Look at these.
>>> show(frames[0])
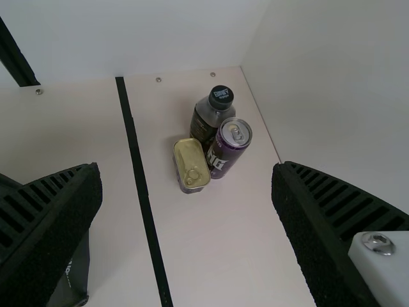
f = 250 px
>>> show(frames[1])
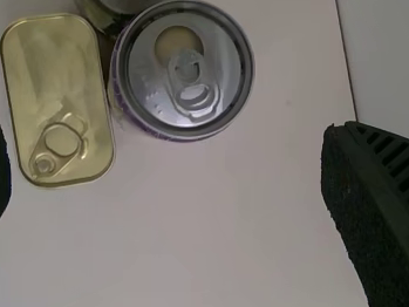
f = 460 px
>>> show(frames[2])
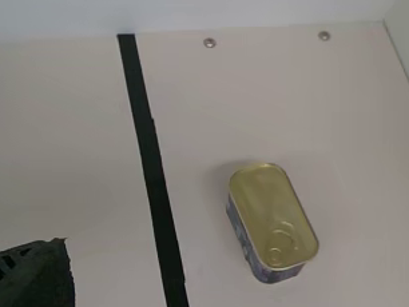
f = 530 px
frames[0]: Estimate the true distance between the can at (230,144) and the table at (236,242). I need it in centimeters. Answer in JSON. {"value_cm": 20.3}
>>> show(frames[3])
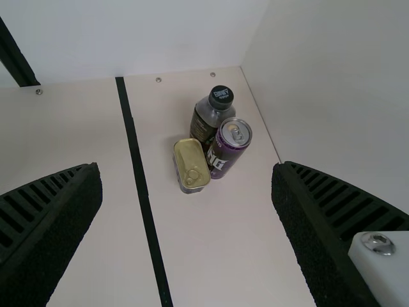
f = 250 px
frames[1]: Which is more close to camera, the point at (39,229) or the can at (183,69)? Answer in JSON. {"value": "can at (183,69)"}
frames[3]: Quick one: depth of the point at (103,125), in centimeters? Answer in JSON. {"value_cm": 52.7}
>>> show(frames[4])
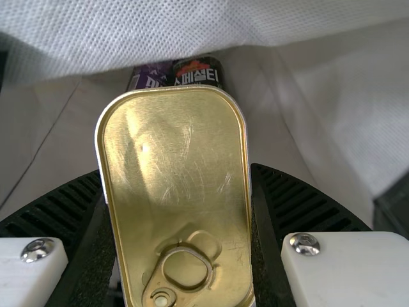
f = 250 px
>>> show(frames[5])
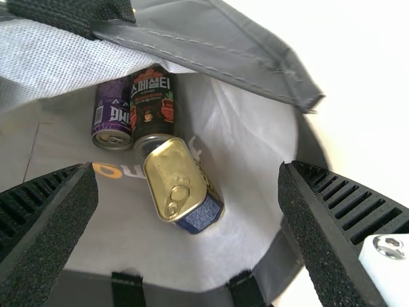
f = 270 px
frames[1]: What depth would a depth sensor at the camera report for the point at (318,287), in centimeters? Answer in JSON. {"value_cm": 35.9}
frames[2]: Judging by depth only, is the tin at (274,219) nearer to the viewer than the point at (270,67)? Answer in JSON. {"value": true}
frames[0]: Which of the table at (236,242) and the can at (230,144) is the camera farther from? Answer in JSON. {"value": "table"}
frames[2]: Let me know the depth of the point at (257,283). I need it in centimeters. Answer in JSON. {"value_cm": 46.6}
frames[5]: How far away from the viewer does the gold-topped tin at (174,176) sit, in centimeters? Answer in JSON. {"value_cm": 29.1}
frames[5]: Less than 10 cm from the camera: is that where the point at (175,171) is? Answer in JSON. {"value": false}
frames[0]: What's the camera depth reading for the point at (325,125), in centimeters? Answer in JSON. {"value_cm": 43.8}
